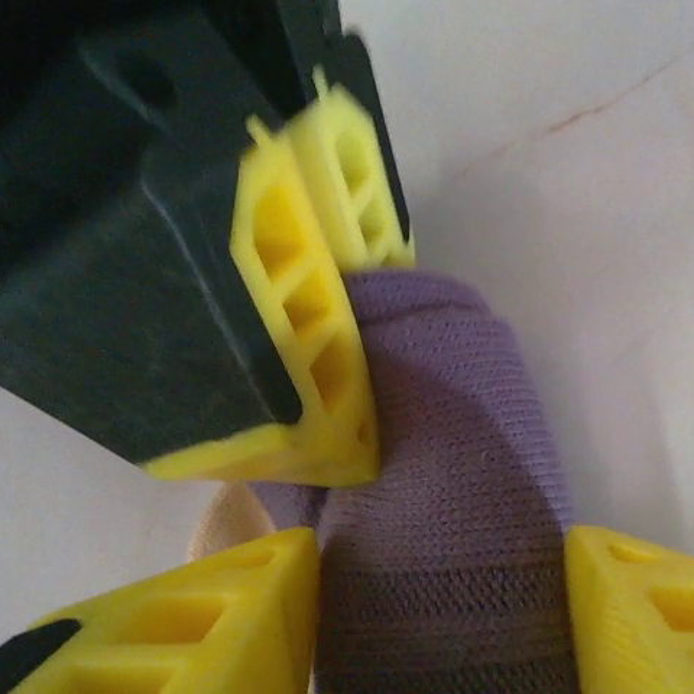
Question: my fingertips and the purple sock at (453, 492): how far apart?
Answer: approx. 0.4 inches

